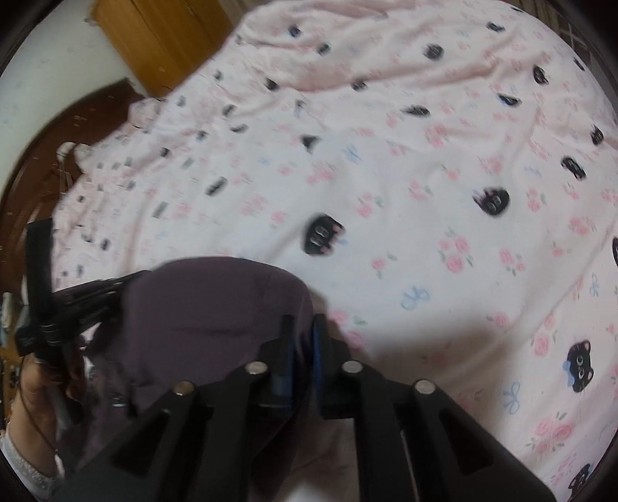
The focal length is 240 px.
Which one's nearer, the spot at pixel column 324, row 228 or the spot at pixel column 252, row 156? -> The spot at pixel column 324, row 228
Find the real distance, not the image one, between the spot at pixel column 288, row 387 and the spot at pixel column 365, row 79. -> Approx. 38.2 centimetres
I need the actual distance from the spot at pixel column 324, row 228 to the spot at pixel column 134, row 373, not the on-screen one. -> Approx. 19.0 centimetres
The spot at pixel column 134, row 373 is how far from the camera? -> Approx. 14.0 centimetres
